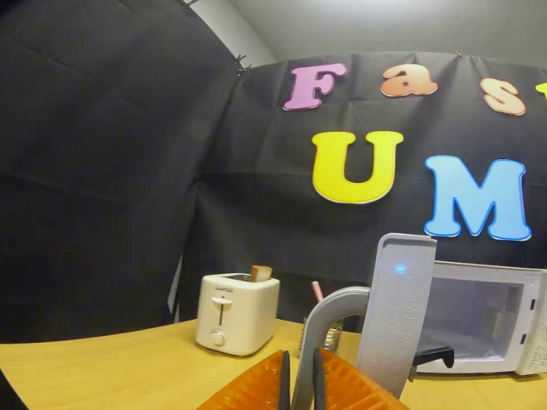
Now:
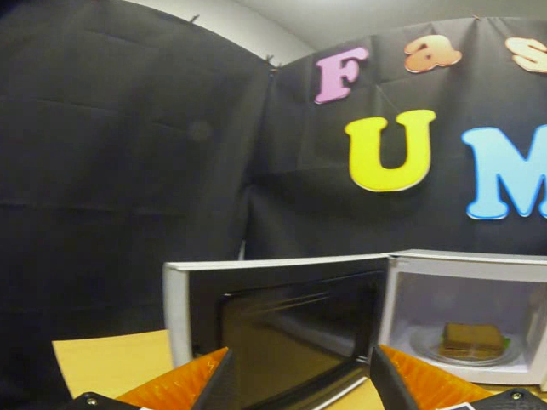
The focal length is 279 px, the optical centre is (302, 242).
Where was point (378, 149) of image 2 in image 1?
[343, 162]
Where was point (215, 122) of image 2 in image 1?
[178, 110]
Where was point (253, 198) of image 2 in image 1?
[201, 196]
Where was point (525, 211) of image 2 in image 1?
[475, 231]
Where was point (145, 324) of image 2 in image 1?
[83, 325]
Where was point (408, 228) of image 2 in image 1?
[364, 239]
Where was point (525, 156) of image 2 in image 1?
[480, 185]
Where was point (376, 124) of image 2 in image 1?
[344, 139]
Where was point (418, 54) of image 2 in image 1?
[396, 79]
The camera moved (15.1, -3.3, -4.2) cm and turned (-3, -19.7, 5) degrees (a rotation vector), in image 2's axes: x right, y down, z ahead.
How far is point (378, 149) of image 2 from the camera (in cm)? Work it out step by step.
In image 1: (343, 162)
Lens distortion: too large to triangulate
Depth ≈ 80.4 cm
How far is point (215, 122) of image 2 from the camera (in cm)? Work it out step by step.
In image 1: (178, 110)
Lens distortion: too large to triangulate
Depth ≈ 99.9 cm
